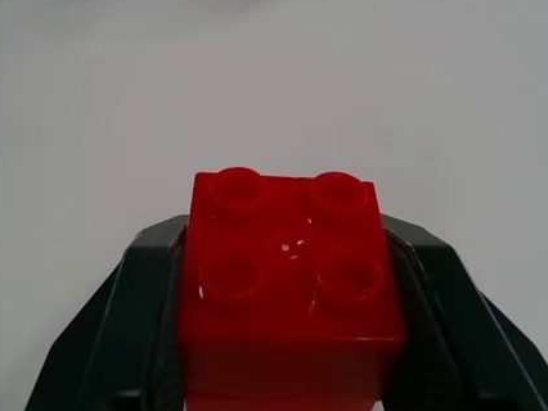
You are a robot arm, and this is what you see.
### How far does the surface at (192, 299) lie from the point of view of this shot?
A: 1.3 inches B: 2.8 inches
B: 2.8 inches

### Using depth, how far is the surface at (277, 194) from the surface at (192, 299)?
A: 4.7 inches B: 0.9 inches C: 2.7 inches D: 1.6 inches
B: 0.9 inches

### From the camera, how far is the surface at (516, 347)?
A: 2.5 inches B: 1.7 inches
A: 2.5 inches

### If I'm looking through this camera, how far away is the surface at (188, 410)?
A: 3.2 inches B: 1.5 inches
A: 3.2 inches

### Now find how far the surface at (323, 221) is from the surface at (142, 274).
A: 0.3 inches B: 2.2 inches C: 1.1 inches D: 0.6 inches
C: 1.1 inches

